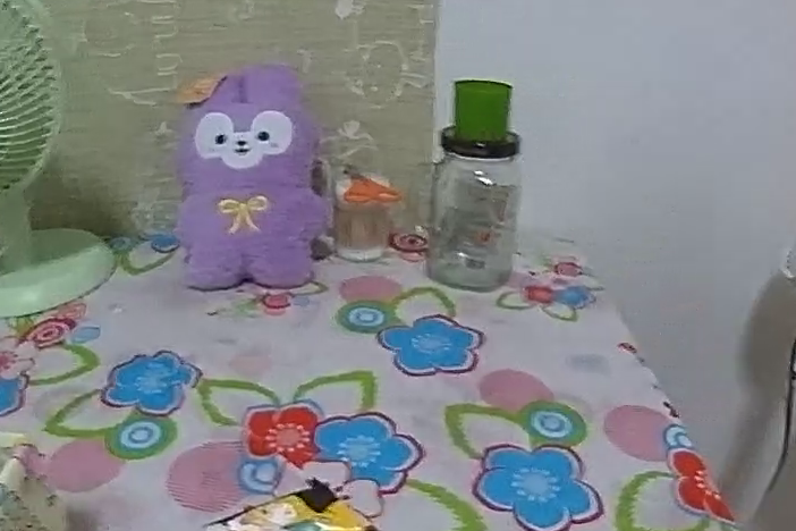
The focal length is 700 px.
Can you confirm whether the purple plush is narrower than 180mm? Yes.
If the camera stays put, does the purple plush need to go right or left to end up horizontally centred? Right.
